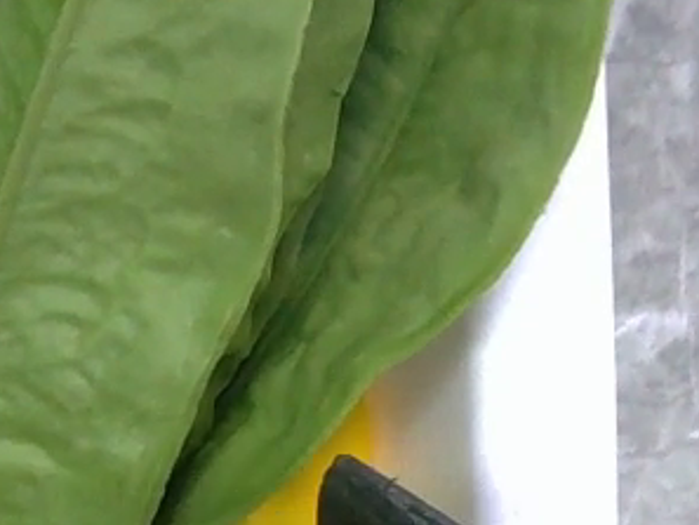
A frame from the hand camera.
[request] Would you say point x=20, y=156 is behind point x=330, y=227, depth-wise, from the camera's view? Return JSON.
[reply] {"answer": false}
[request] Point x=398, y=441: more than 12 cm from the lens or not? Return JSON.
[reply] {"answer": true}
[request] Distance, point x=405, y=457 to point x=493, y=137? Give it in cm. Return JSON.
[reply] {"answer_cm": 6.9}
